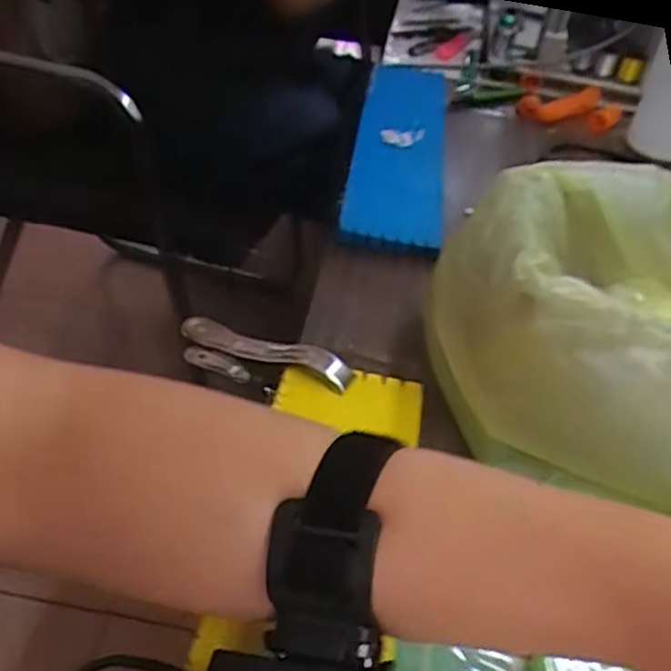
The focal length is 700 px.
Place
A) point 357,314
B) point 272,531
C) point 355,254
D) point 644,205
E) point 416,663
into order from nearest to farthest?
point 272,531
point 416,663
point 644,205
point 357,314
point 355,254

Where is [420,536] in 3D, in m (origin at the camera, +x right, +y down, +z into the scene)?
(0.027, 0.064, 0.225)

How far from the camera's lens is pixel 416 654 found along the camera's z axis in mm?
300

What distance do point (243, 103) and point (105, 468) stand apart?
2.387 ft

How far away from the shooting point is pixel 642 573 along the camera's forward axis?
0.200 m

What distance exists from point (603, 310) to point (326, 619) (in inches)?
7.50

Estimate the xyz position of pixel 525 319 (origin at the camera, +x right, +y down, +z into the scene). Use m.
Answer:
(0.090, -0.008, 0.334)

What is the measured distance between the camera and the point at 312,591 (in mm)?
233

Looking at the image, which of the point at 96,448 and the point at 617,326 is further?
the point at 617,326

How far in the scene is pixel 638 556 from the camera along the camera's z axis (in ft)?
0.664

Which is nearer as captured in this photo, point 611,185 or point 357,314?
point 611,185

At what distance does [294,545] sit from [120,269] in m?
1.556

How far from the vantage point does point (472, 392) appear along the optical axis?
389 mm

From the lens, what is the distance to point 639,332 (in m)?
0.325

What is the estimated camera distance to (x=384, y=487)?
234 mm

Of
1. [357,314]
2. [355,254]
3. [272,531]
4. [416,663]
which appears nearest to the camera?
[272,531]

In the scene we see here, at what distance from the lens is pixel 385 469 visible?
240mm

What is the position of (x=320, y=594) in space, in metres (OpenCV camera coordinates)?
(-0.005, 0.085, 0.231)

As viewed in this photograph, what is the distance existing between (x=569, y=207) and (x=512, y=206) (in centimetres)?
5.4

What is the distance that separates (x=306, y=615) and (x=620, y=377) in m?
0.185

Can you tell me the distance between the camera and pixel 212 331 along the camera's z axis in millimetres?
454

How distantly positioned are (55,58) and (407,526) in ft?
2.364
